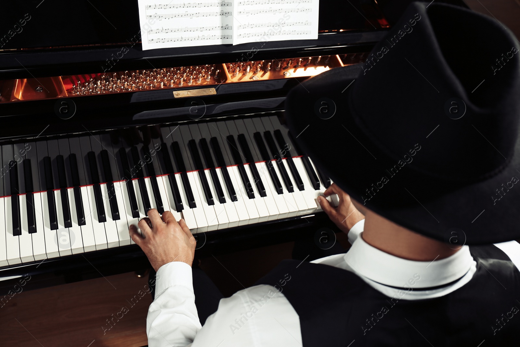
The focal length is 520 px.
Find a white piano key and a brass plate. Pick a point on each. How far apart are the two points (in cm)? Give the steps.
White piano key: pixel (62, 228), depth ≈ 66.7 cm
Brass plate: pixel (194, 92), depth ≈ 68.3 cm
Gap across the image ≈ 24.6 cm
Depth gap = 68.3 - 66.7 = 1.6 cm
Distance = √(gap across the image² + depth gap²) = √(24.6² + 1.6²) = 24.7 cm
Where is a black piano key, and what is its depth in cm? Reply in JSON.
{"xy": [15, 199], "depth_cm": 66.3}
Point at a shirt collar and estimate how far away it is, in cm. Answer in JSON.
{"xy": [406, 268], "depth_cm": 47.8}
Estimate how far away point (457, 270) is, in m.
0.50
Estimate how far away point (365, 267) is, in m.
0.50
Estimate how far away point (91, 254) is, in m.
0.68
